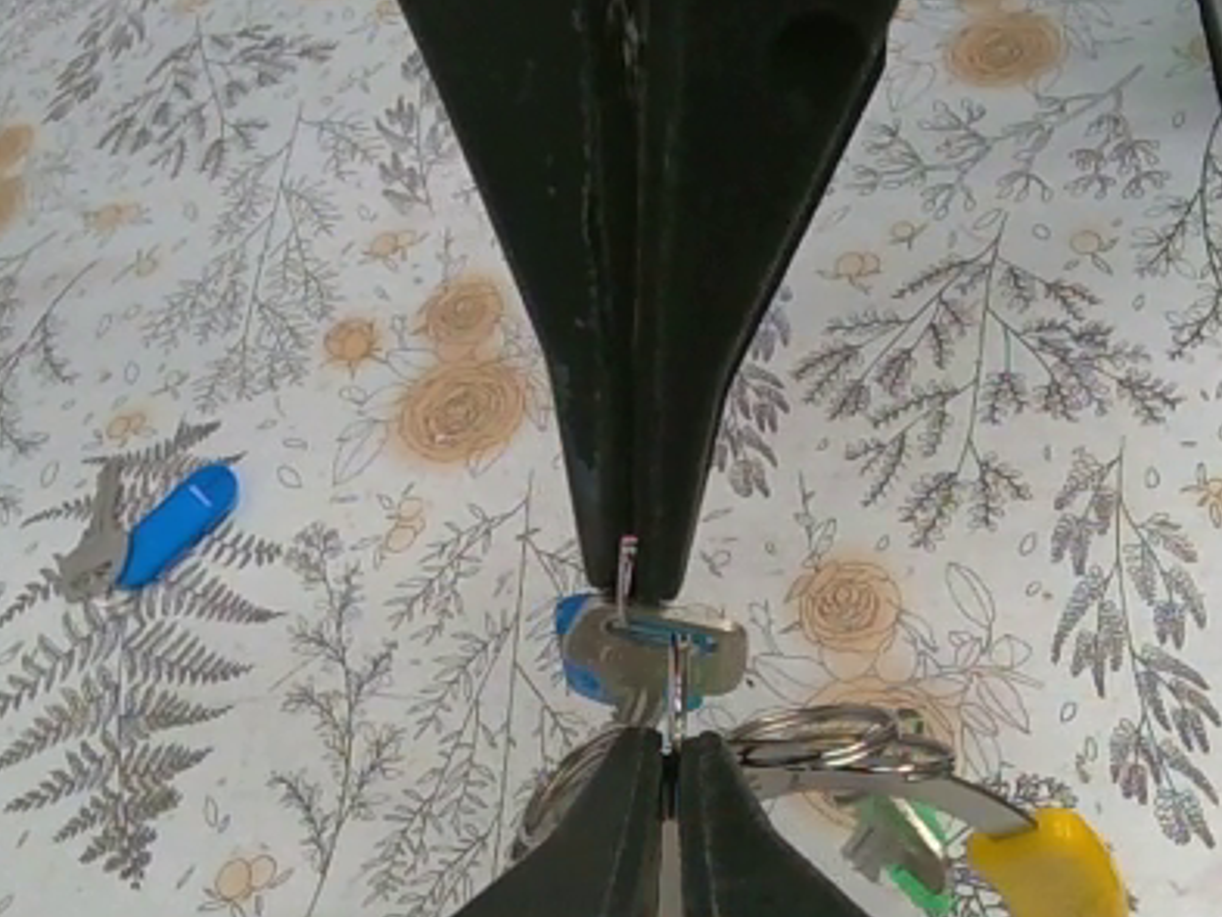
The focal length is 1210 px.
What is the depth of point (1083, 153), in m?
0.37
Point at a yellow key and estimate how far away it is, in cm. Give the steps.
Pixel: (1055, 878)
Opposite edges: (1010, 908), (1122, 883)
Size in pixels = sqrt((1122 - 1010)**2 + (908 - 883)**2) = 115 px
True size ~ 1.7 cm
Distance = focal length * true size / size in pixels = 1210 * 1.7 / 115 = 17.9 cm
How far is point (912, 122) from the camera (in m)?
0.40
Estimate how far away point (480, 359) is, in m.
0.38
